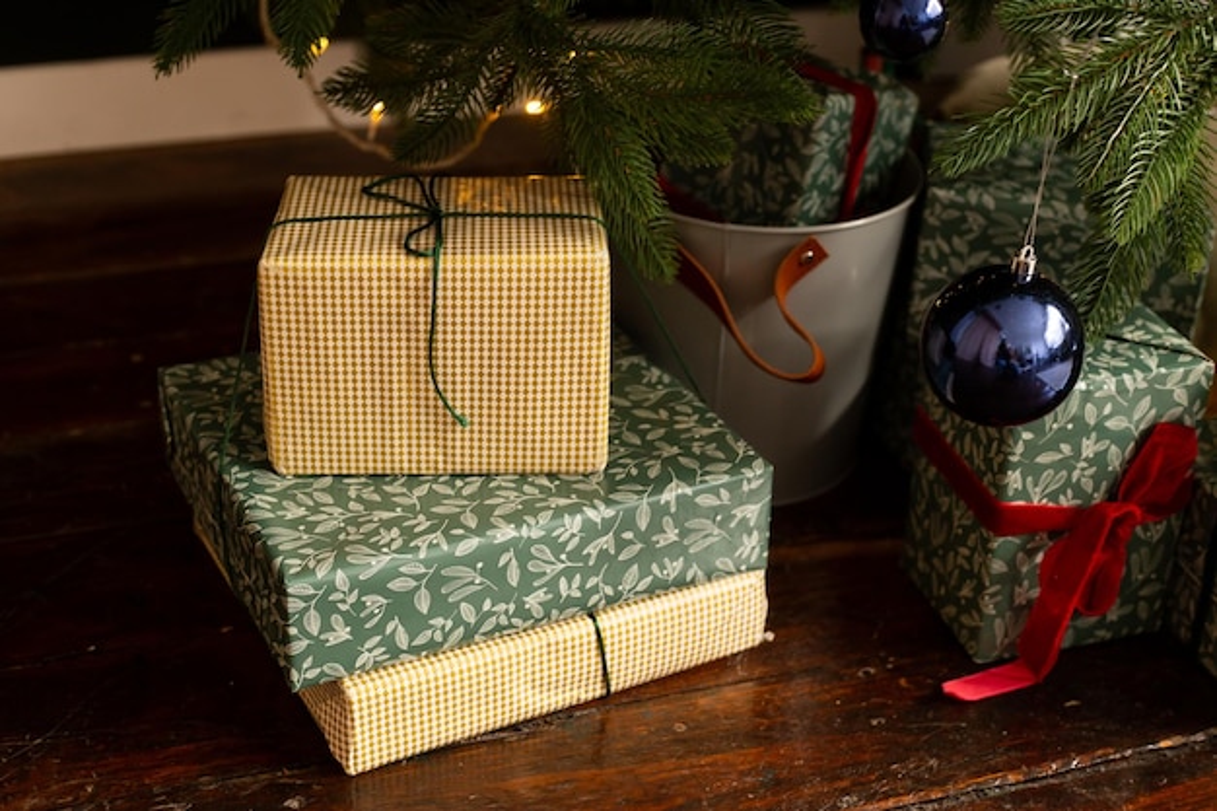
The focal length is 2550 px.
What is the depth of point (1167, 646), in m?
1.452
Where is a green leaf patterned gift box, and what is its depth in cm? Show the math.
Pixel: (463, 528)
Edges: (201, 533), (766, 516)
Span in pixels = √((766 − 201)² + (533 − 516)²) = 565 px
Actual span ≈ 29.8 cm
Depth = focal length × actual span / span in pixels = 2550 × 29.8 / 565 = 134.5 cm
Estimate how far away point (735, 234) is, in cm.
147.3
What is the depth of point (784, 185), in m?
1.479
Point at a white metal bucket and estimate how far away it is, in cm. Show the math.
Pixel: (817, 302)
Edges: (774, 500), (910, 154)
Span in pixels = √((910 − 774)² + (500 − 154)²) = 372 px
Actual span ≈ 22.1 cm
Depth = focal length × actual span / span in pixels = 2550 × 22.1 / 372 = 151.5 cm
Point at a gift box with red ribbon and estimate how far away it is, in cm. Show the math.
Pixel: (1058, 506)
Edges: (945, 685), (1186, 343)
Span in pixels = √((1186 − 945)² + (685 − 343)²) = 418 px
Actual span ≈ 22.8 cm
Depth = focal length × actual span / span in pixels = 2550 × 22.8 / 418 = 139.1 cm
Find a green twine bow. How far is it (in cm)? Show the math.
Pixel: (430, 253)
Edges: (383, 179), (465, 424)
Span in pixels = √((465 − 383)² + (424 − 179)²) = 258 px
Actual span ≈ 13.7 cm
Depth = focal length × actual span / span in pixels = 2550 × 13.7 / 258 = 135.4 cm
